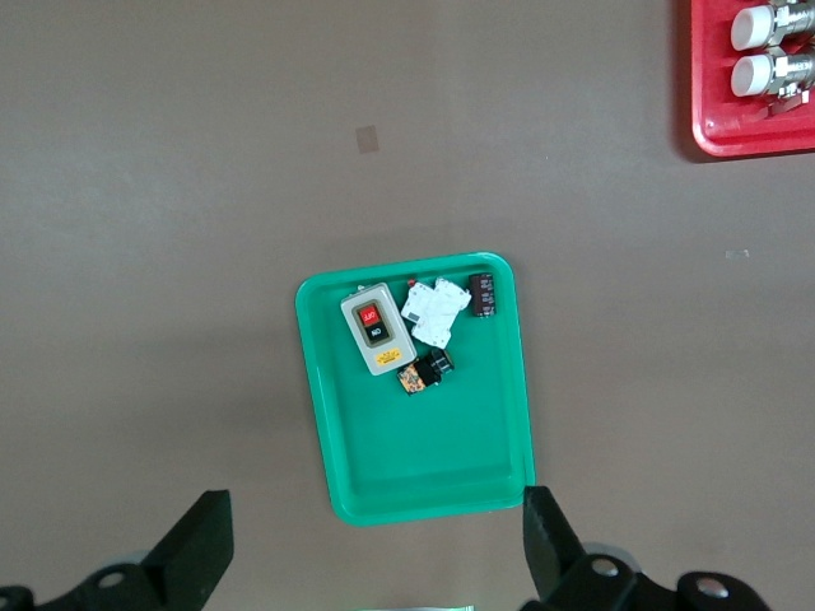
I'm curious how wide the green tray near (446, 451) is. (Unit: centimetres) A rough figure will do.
26
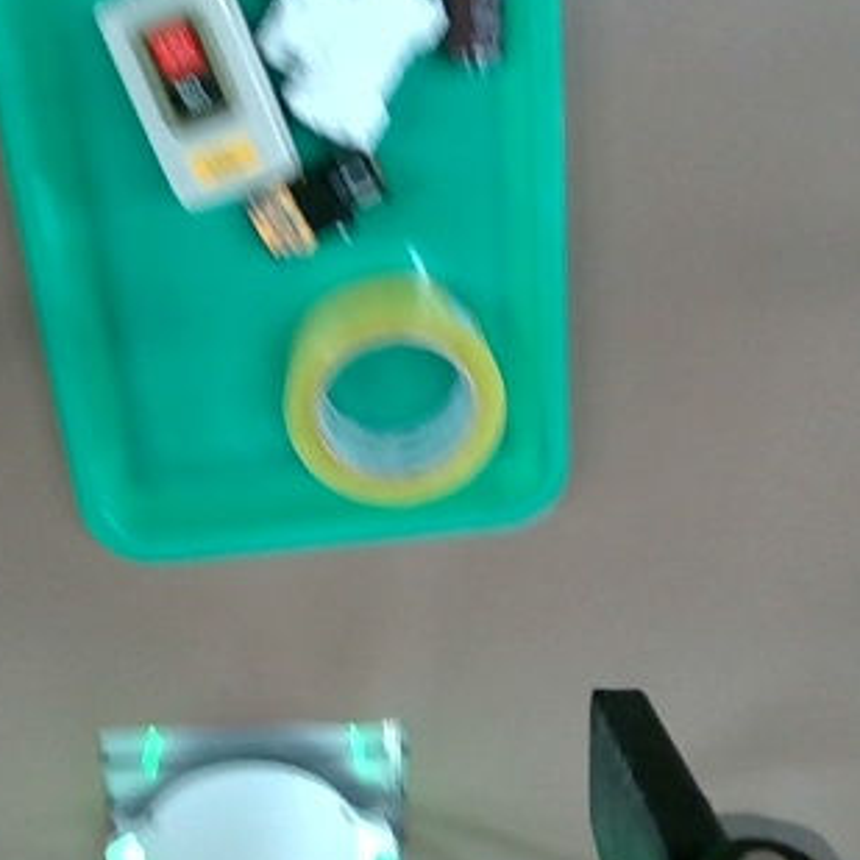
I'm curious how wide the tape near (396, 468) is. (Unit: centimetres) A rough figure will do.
11
